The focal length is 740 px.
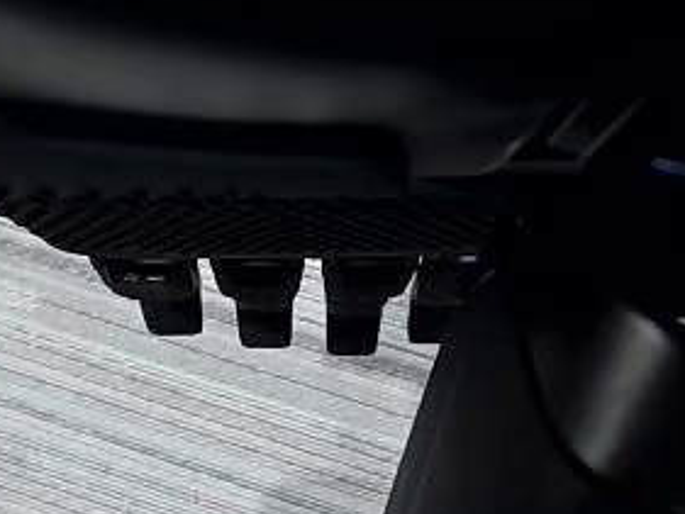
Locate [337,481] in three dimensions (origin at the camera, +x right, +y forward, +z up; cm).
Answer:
(-0.3, 50.2, -16.0)

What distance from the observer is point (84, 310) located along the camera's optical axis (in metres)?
0.530

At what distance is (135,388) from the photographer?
516 mm

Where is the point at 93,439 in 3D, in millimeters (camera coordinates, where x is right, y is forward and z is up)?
(-178, 506, -131)

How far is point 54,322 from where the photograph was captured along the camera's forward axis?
527 mm

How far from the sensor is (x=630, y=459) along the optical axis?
9.5 cm

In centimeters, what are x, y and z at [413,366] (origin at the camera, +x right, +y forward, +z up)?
(5.1, 52.6, -8.1)

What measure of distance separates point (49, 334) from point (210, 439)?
140mm

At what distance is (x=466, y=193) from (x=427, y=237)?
0.055ft

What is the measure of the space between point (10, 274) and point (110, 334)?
8.6 centimetres

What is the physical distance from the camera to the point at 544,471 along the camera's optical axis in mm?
101

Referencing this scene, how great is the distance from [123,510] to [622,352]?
0.472 metres

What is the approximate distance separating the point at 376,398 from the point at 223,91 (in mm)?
457

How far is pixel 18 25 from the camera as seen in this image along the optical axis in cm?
8.4

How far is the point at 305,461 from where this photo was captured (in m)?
0.506

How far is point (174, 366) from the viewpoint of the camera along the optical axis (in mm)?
521

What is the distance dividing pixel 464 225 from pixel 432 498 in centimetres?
4.5

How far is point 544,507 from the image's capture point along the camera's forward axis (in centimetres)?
10.1
